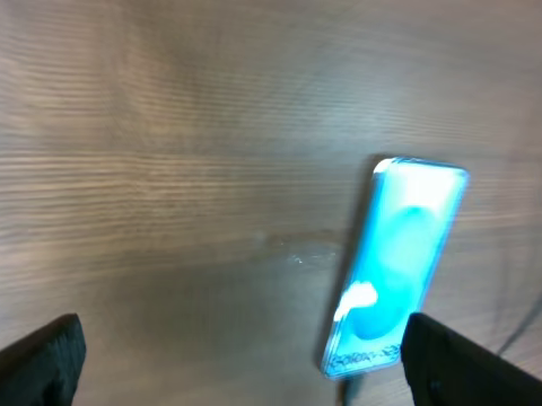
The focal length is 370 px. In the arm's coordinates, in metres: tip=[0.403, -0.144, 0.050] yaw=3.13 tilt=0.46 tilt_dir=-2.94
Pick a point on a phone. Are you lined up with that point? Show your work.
Phone: at (419, 186)
Going straight down, the gripper lands at: (171, 231)
Offset right in the image: about 0.144 m
Offset up in the image: about 0.002 m
Image right, in the arm's axes = (cos(yaw), sin(yaw)) = (cos(3.13), sin(3.13)) = (-1.000, 0.012)
Image up, in the arm's axes = (-sin(yaw), cos(yaw)) = (-0.012, -1.000)
Move = offset right * image right + offset up * image up = 0.144 * (-1.000, 0.012) + 0.002 * (-0.012, -1.000) = (-0.144, 0.000) m
New position = tip + move = (0.403, -0.144) + (-0.144, 0.000) = (0.259, -0.144) m
Length of the move = sqrt((-0.144)^2 + 0.000^2) = 0.144 m
Lined up (within 0.02 m)? 0.144 >= 0.02, so no
